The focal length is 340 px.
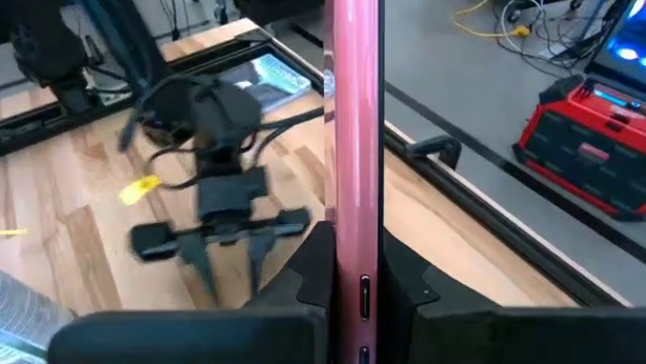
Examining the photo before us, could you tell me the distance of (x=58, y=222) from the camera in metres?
0.45

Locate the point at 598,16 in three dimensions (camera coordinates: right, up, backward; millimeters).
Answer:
(2062, 1243, -2571)

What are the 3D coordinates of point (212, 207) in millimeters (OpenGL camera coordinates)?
(-108, -25, -330)

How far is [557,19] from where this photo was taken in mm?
2794

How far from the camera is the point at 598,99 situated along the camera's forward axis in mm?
1361

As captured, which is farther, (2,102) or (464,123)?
(464,123)

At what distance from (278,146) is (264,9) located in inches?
89.52

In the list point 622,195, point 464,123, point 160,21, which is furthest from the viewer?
point 160,21

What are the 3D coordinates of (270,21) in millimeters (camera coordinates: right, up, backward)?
(-393, 1209, -2555)

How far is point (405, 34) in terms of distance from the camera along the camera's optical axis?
268.3cm

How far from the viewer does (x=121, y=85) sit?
618mm

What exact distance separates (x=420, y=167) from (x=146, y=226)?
14.16 inches

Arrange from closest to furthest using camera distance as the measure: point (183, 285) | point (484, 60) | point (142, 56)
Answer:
point (142, 56) → point (183, 285) → point (484, 60)

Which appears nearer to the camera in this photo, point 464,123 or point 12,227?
point 12,227

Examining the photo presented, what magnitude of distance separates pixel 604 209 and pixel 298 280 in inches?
72.68

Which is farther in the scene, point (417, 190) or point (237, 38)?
point (237, 38)

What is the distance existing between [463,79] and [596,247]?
50.45 inches

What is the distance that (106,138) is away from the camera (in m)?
0.56

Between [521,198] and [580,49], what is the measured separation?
1618 millimetres

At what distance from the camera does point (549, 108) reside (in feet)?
4.68

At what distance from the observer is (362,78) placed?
0.245 feet

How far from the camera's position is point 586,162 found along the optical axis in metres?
1.42

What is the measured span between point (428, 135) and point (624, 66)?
4.360 ft
